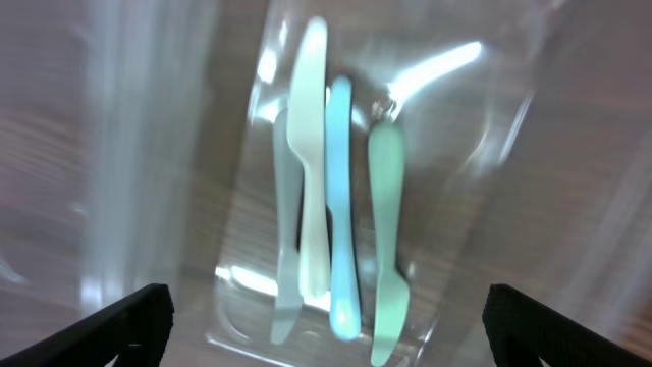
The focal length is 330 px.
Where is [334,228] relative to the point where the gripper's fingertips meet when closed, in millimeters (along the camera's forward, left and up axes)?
(122, -8, 4)

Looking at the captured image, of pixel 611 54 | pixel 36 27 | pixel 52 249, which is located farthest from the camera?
pixel 52 249

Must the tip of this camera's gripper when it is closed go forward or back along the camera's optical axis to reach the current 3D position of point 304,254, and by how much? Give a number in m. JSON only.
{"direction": "forward", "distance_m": 0.124}

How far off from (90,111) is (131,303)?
199mm

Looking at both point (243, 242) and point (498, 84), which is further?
point (243, 242)

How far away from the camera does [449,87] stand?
197 mm

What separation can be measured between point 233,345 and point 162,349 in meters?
0.187

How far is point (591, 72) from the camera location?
186 millimetres

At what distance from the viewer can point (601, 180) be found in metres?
0.201

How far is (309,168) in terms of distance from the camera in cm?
20.2

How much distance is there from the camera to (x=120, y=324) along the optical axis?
0.239 ft

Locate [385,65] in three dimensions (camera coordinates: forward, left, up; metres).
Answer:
(0.197, -0.037, 0.069)

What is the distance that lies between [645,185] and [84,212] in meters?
0.376

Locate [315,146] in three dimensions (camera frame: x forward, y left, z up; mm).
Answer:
(199, 5, 21)

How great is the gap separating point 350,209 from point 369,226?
0.019 meters

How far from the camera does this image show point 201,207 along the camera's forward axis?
0.762 ft

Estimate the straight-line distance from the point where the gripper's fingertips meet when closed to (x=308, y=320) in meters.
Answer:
0.165

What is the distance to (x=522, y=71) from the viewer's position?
0.627 feet

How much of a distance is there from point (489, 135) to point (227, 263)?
19.7 centimetres

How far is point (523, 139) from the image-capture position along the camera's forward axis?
0.654 feet

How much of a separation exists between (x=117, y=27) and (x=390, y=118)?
0.595ft

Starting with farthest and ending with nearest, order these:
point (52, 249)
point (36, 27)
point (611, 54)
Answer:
point (52, 249)
point (36, 27)
point (611, 54)

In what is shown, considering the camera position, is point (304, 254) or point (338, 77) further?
point (304, 254)

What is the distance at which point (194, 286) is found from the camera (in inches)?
9.79

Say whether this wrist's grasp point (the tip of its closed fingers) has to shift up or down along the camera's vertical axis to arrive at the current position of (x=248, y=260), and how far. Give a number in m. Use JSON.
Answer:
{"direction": "down", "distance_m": 0.022}

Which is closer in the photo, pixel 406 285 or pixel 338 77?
pixel 338 77

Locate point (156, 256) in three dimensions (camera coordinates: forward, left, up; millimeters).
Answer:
(246, 125, -55)
